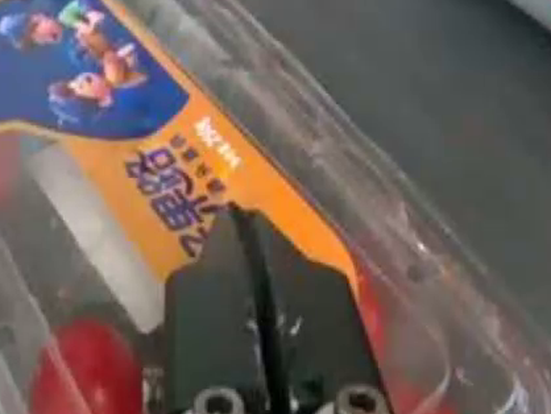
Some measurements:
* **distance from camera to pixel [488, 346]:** 0.188 meters.
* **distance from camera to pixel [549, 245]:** 0.205 meters.
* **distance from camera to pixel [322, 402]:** 0.100 meters.
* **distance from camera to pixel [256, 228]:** 0.135 meters.
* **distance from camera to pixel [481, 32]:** 0.274 meters.
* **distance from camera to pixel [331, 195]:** 0.216 meters.
